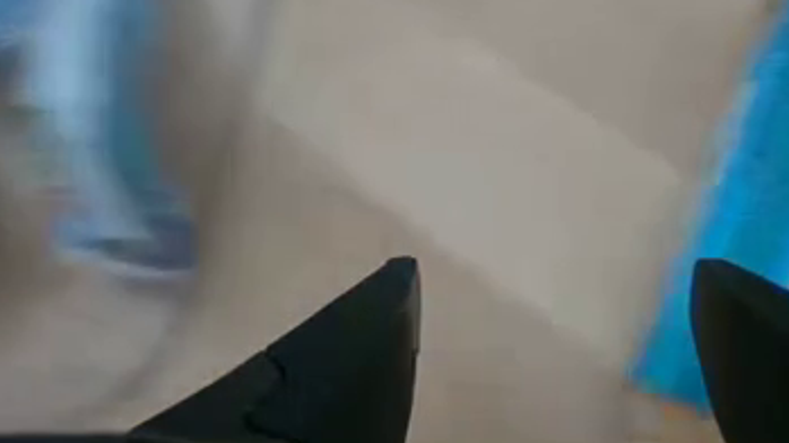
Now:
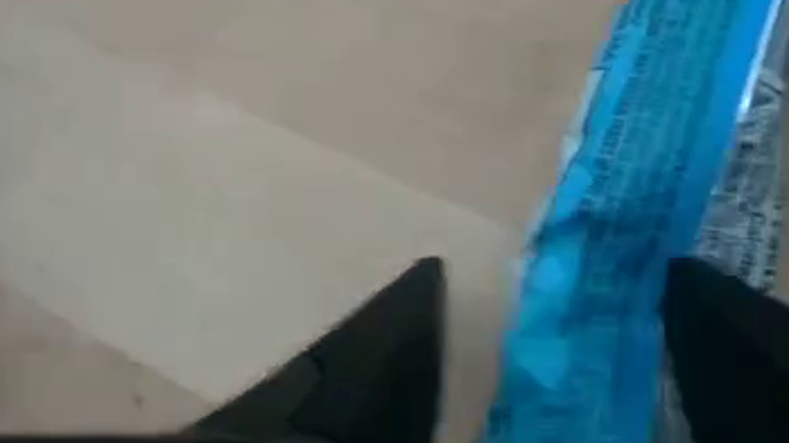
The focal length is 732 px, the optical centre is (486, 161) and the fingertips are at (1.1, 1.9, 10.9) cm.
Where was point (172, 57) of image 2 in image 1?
[444, 13]
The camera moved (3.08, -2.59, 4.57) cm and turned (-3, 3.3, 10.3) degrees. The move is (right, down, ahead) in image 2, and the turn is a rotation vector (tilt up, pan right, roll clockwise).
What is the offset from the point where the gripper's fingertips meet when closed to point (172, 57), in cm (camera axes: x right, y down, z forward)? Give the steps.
Same point in image 1: (444, 13)
Lens distortion: small
Corrected for the turn = (444, 13) rotated by (3, -3.3, -10.3) degrees = (371, -14)
Disparity in x = 371 − 172 = 199 px
Pixels from centre = 371 − 486 = -115 px
Depth = (focal length × move right − pixels from centre × move ahead) / disparity = (732 × 3.08 − (-115) × 4.57) / 199 = (2254.56 − (-525.55)) / 199 = 2780.11 / 199 = 14.0 cm
Right of the camera = (x − centre x) × depth / focal length = (172 − 486) × 14.0 / 732 = -6.0 cm
Down from the camera = (y − centre y) × depth / focal length = (57 − 161) × 14.0 / 732 = -2.0 cm
From the fingertips = (right, down, depth) − fingertips = (-6.0, -2.0, 14.0) − (1.1, 1.9, 10.9) = (-7.1, -3.9, 3.1) cm
Would closing now pinch that exact spot? no
